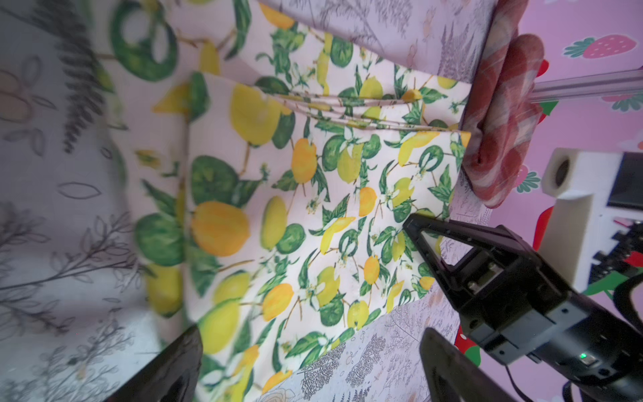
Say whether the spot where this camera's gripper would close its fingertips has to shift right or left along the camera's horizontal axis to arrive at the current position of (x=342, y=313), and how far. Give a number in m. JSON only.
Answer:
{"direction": "right", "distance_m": 0.023}

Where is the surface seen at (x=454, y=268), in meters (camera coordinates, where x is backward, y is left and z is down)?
(-0.203, -0.128, 0.048)

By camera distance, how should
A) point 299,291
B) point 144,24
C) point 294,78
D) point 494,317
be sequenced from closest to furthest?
point 144,24 < point 294,78 < point 299,291 < point 494,317

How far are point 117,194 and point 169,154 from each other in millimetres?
25

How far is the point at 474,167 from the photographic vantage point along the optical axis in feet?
0.94

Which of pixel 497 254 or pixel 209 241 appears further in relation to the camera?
pixel 497 254

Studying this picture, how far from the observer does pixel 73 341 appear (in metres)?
0.09

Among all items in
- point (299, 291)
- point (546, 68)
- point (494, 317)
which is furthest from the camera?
point (546, 68)

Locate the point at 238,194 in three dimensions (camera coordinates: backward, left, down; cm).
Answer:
(-9.9, 3.3, -0.7)

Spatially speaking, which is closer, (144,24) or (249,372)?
(144,24)

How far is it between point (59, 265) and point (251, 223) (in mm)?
69

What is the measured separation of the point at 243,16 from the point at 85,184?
0.284ft

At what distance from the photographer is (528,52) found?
0.30 meters

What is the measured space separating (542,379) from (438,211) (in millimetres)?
618

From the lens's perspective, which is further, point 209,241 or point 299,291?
point 299,291

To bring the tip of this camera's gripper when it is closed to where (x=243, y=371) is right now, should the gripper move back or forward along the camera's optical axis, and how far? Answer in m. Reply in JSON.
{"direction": "forward", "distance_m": 0.025}

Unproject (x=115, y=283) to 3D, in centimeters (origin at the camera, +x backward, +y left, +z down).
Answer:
(-9.3, 8.1, 2.8)

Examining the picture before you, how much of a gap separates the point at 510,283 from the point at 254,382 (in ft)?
0.61

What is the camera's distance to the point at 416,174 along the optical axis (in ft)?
0.62

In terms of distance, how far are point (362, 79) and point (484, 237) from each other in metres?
0.14

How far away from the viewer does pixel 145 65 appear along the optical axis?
0.08 m

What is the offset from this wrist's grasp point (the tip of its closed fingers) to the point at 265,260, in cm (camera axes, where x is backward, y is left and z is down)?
(-2.3, 2.4, -2.7)

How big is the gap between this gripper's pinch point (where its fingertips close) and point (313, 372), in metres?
0.13

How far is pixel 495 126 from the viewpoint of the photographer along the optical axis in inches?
11.42

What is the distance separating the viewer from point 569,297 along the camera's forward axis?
13.3 cm

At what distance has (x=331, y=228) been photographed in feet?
0.49

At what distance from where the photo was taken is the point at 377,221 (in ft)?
0.59
